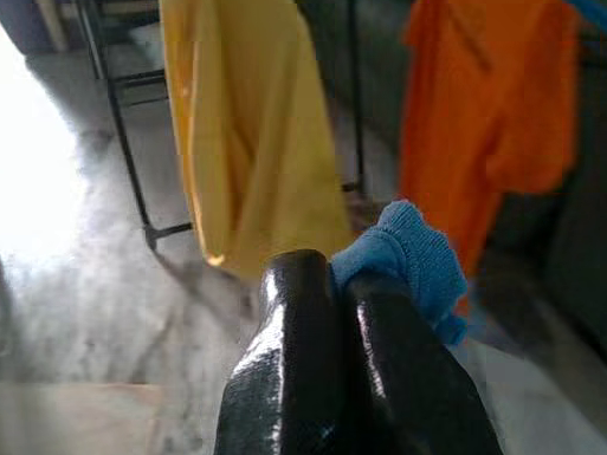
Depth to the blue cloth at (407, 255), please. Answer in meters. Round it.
0.09 meters.
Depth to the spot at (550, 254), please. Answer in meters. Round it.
0.96 meters.
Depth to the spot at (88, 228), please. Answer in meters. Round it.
1.14 meters.
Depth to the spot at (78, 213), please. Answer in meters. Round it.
1.18 meters.
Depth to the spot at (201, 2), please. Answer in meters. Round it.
0.48 meters.
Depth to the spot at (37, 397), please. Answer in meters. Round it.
0.83 meters.
